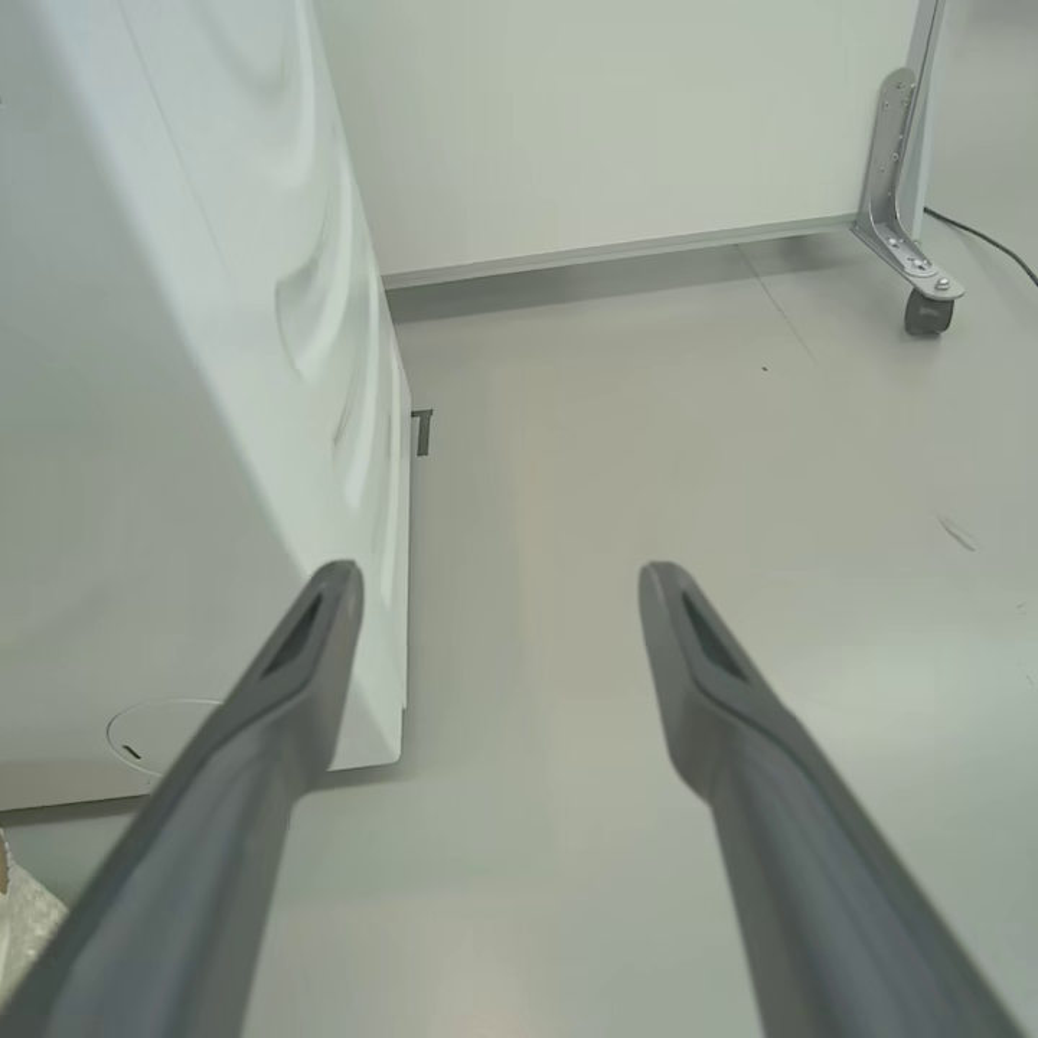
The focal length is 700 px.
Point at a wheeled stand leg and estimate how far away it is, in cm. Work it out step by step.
Position in the image: (880, 228)
Edges: (877, 118), (924, 337)
Span in the image = √((924 − 877)² + (337 − 118)²) = 224 px
Physical span ≈ 24.3 cm
Depth = focal length × physical span / span in the image = 700 × 24.3 / 224 = 75.9 cm
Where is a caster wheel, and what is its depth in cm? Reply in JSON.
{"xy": [930, 312], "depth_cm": 72.5}
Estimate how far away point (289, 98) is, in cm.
42.9
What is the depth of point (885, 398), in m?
0.687
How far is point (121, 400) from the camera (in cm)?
25.4
